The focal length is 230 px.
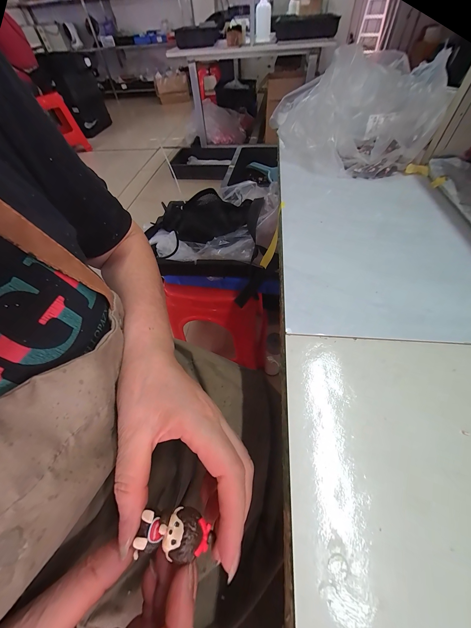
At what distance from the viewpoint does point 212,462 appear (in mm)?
143

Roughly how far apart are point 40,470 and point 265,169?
3.655 feet

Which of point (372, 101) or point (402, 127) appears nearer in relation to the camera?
point (402, 127)

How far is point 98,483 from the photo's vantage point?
0.14m

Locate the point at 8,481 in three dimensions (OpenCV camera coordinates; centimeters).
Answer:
(-10.1, 7.5, 10.2)

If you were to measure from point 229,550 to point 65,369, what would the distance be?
13.2 cm

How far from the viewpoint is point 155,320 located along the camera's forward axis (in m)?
0.22

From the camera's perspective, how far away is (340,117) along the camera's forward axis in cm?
37.8

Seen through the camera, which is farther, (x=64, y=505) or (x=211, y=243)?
(x=211, y=243)

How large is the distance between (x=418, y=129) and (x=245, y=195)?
0.36m

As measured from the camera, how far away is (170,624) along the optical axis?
0.385 feet

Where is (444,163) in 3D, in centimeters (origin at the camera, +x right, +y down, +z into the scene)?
(31.3, -22.5, 34.5)

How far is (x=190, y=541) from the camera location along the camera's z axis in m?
0.13

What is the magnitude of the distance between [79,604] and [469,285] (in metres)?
0.38

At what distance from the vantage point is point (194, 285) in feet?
2.20

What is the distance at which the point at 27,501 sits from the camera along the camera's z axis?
0.11 m

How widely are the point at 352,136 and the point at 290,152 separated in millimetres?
106

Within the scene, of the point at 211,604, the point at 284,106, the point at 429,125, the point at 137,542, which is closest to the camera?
the point at 137,542

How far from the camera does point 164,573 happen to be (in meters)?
0.15

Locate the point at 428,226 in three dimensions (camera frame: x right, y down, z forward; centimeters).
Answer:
(24.2, -11.0, 28.9)

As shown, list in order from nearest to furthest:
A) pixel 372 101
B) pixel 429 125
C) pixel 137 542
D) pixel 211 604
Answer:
pixel 137 542 < pixel 211 604 < pixel 429 125 < pixel 372 101

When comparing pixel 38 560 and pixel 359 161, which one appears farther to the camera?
pixel 359 161

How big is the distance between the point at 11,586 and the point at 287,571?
136 millimetres
